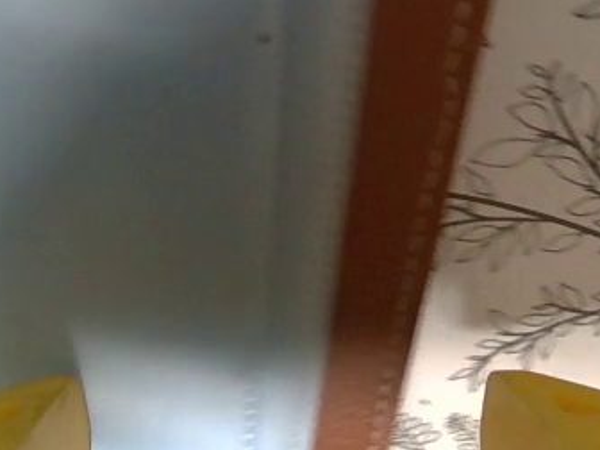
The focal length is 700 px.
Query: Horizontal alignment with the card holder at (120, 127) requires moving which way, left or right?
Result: left
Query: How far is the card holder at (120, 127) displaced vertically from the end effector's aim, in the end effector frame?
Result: 0.039 m up
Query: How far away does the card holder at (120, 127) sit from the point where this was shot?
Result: roughly 0.081 m
